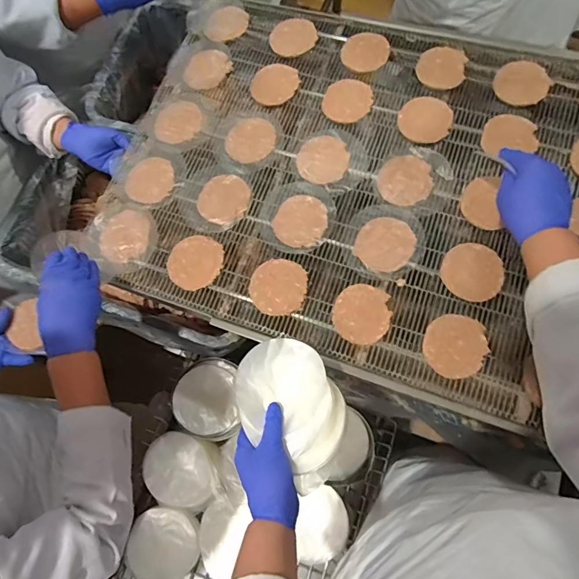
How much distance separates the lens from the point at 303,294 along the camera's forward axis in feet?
2.06

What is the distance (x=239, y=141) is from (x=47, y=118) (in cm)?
39.0

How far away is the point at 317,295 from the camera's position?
0.63 meters

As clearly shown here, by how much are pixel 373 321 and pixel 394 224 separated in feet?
0.51

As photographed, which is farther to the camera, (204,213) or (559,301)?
(204,213)

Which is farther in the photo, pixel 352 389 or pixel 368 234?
pixel 352 389

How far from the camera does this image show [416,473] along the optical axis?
0.67 m

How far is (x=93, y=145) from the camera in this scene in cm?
79.1

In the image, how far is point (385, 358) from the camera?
1.960 feet

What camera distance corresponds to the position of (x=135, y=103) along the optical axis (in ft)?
3.38

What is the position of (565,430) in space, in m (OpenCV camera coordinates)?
(0.244, 0.125, 0.372)

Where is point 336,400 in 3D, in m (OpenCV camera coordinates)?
(0.057, 0.135, 0.514)

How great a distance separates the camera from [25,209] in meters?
0.87

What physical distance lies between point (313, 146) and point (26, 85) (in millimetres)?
576

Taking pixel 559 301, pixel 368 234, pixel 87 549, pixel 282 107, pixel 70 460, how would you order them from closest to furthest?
pixel 559 301
pixel 87 549
pixel 70 460
pixel 368 234
pixel 282 107

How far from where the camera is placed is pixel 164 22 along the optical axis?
104.4 cm

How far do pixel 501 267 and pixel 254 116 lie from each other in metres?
0.48

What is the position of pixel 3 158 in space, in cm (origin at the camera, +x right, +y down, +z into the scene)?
(-57.9, -26.6, 85.4)

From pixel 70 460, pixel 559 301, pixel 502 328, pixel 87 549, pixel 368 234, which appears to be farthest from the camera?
pixel 368 234

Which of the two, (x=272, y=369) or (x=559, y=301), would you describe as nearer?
(x=559, y=301)

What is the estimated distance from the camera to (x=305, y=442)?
504 millimetres

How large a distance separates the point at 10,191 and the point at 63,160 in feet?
0.41

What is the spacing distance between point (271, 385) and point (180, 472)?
1.228 ft
